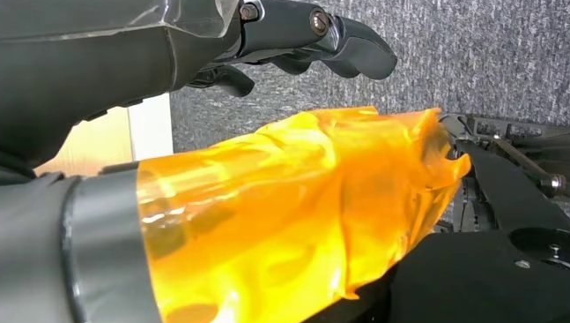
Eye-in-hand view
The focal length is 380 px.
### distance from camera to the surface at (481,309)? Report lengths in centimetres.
approximately 15.1 centimetres

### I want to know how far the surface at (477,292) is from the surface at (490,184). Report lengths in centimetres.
approximately 20.9 centimetres

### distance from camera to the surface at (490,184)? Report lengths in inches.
approximately 13.4 inches

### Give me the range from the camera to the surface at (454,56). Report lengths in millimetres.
approximately 644 millimetres

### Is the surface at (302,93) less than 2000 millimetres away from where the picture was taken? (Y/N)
Y

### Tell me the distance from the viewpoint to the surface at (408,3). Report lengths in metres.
approximately 0.678 metres

